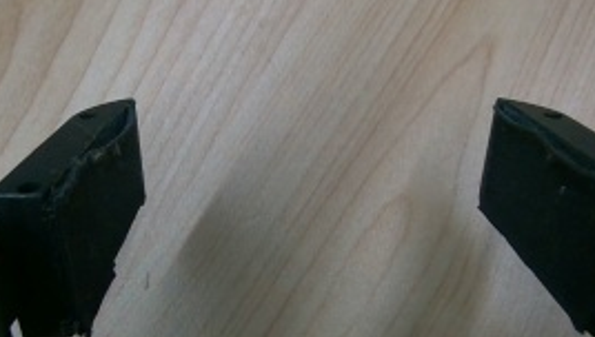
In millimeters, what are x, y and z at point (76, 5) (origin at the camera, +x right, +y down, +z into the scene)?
(-66, -49, 139)

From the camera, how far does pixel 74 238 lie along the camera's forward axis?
7.2 centimetres

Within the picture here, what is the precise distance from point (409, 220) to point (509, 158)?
3.1 centimetres

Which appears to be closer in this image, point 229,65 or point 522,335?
point 522,335

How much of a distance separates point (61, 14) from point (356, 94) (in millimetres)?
91

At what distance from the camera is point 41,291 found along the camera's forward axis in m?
0.071

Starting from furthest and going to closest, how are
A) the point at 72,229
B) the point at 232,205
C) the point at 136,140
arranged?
the point at 232,205
the point at 136,140
the point at 72,229

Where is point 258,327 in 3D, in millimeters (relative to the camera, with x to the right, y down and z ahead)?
(-9, 35, 110)

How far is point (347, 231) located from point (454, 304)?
0.028 m

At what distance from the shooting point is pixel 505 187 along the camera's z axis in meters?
0.093

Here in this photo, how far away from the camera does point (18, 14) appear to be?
0.139 metres

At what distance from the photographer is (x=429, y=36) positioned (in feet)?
0.428

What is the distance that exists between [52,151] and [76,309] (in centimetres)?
2.5

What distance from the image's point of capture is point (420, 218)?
4.55 inches

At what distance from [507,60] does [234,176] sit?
7.8 centimetres

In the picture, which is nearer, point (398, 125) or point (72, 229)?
point (72, 229)

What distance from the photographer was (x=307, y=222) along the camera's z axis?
4.59 inches

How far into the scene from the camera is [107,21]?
0.450 ft

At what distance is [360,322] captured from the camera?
0.358ft

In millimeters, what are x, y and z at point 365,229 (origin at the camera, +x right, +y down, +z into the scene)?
(16, 14, 115)

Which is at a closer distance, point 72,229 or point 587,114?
point 72,229

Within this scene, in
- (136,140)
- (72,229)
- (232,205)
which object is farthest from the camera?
(232,205)

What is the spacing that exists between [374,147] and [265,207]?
0.102 ft
